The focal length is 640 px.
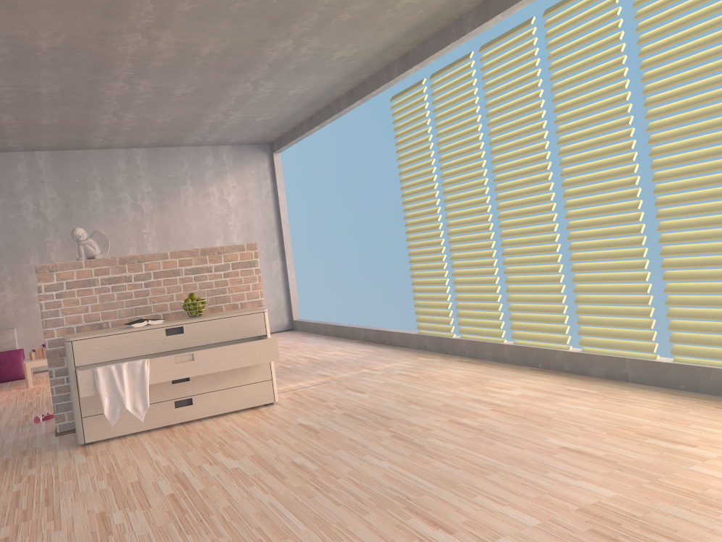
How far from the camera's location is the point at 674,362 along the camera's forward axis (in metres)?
3.33

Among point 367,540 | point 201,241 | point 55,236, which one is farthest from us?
point 201,241

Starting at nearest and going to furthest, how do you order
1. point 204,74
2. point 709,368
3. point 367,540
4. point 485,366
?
point 367,540
point 709,368
point 485,366
point 204,74

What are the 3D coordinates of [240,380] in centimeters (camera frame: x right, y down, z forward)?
(-75, 68, 398)

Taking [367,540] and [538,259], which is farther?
[538,259]

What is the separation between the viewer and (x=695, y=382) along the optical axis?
3210 millimetres

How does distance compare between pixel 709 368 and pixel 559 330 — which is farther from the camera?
pixel 559 330

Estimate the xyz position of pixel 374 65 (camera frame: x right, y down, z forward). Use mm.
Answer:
(117, -1749, 5459)

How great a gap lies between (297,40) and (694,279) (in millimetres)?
3072

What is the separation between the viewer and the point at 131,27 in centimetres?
402

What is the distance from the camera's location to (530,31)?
400cm

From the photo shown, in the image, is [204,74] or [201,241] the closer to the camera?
[204,74]

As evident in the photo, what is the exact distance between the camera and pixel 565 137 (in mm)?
3844

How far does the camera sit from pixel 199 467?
296 centimetres

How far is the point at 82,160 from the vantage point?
292 inches

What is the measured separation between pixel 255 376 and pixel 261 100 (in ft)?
10.4

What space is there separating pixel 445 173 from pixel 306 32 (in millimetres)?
1471

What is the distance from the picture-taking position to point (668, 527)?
6.06 feet

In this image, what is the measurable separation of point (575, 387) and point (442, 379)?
3.03 ft

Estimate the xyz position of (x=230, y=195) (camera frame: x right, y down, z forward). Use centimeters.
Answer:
(-166, -96, 817)

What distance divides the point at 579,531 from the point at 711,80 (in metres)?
2.22

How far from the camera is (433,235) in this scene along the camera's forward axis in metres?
5.23

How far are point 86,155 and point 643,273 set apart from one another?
6305 mm
